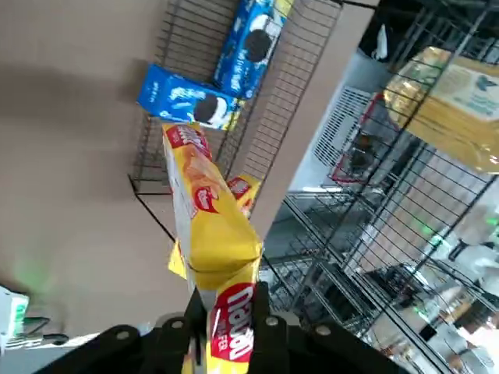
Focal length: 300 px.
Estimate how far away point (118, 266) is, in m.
0.697
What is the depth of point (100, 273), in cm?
68.4
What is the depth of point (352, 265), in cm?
141.0
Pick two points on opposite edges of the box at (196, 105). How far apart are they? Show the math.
Real size ≈ 16.2 cm
Edges: (142, 86), (235, 120)
Size in pixels = √((235 - 142)² + (120 - 86)²) = 99 px
